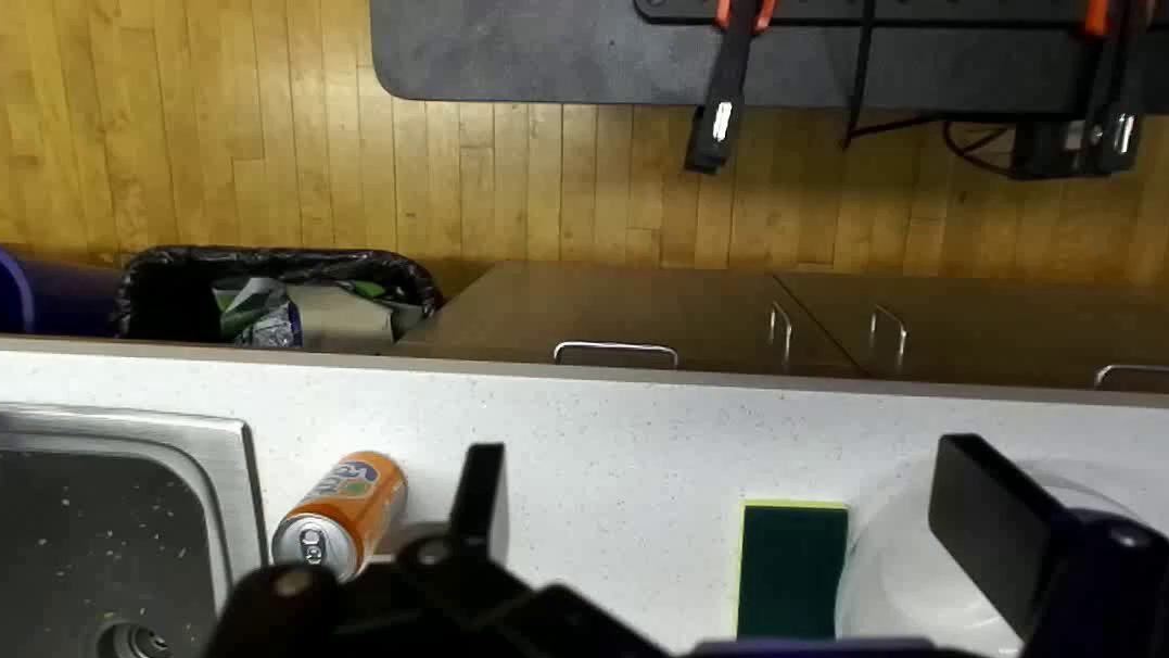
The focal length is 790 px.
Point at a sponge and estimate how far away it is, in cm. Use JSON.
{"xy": [793, 530], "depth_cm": 54.7}
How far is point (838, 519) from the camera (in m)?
0.55
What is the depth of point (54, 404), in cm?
59.3
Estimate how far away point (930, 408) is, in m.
0.53
